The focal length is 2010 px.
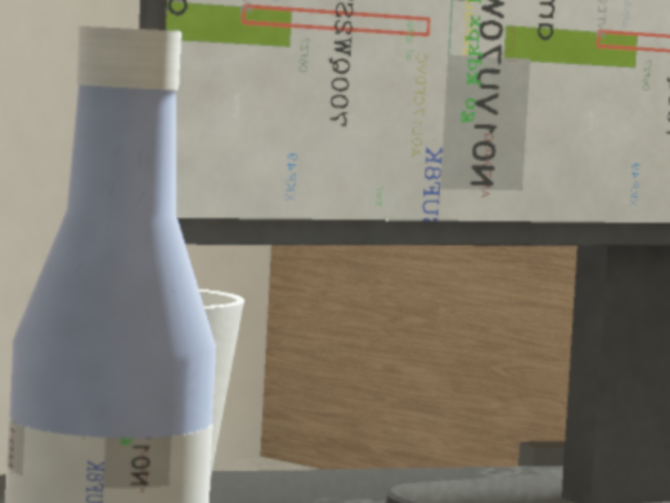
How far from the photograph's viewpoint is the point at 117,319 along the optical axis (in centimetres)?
57.3

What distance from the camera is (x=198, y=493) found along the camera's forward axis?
593 millimetres

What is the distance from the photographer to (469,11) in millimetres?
926

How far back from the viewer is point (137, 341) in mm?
573

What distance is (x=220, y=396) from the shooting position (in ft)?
3.382

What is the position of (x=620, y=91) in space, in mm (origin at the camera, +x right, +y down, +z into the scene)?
(139, -78, 974)

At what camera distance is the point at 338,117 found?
35.35 inches

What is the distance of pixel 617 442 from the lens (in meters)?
1.009

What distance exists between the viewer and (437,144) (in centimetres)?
92.5

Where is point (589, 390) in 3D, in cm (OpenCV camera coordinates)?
(12.7, 6.9, 100.6)

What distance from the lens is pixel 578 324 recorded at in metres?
1.013

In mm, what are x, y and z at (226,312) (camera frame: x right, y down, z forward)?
(-55, 31, 1017)
